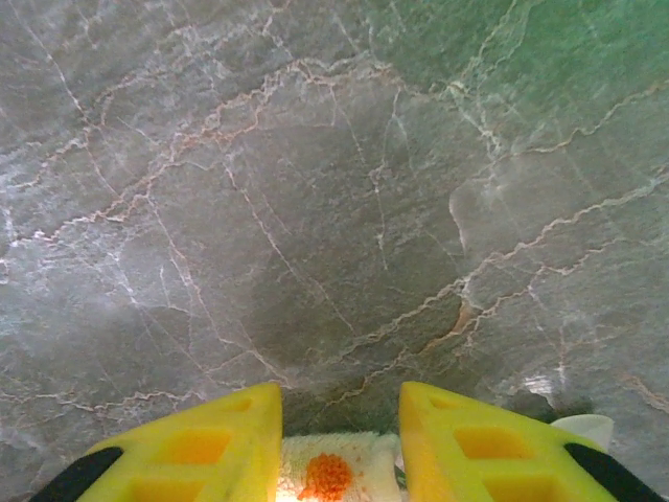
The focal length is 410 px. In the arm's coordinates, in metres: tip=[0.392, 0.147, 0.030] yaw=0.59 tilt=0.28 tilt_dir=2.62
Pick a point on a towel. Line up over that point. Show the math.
Towel: at (328, 468)
Where the gripper would land: (346, 376)
Gap right in the image ≈ -0.003 m
Gap up in the image ≈ -0.024 m
Image right, in the arm's axes = (cos(yaw), sin(yaw)) = (cos(0.59), sin(0.59)) = (0.831, 0.556)
Image up, in the arm's axes = (-sin(yaw), cos(yaw)) = (-0.556, 0.831)
Move = gap right · image right + gap up · image up = -0.003 · (0.831, 0.556) + (-0.024) · (-0.556, 0.831) = (0.011, -0.022) m
Goal = tip + move = (0.392, 0.147) + (0.011, -0.022) = (0.403, 0.125) m
Distance to move = √(0.011² + (-0.022)²) = 0.025 m
Lined up to begin with (within 0.02 m)? 0.025 ≥ 0.02, so no
